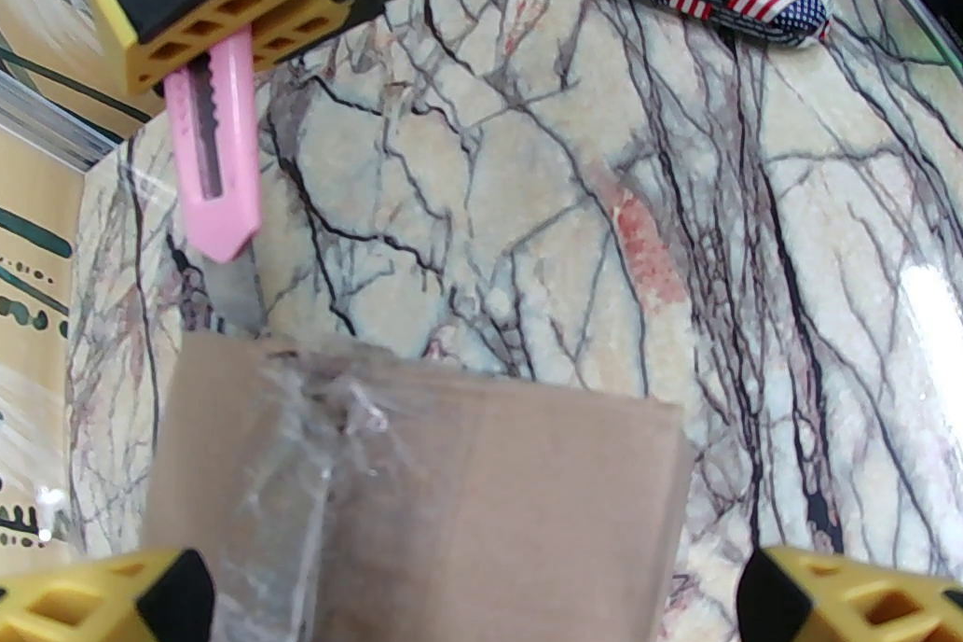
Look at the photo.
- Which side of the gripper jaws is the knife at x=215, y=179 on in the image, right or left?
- left
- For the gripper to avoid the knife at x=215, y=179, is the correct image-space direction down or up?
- down
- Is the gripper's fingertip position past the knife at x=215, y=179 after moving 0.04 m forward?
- no
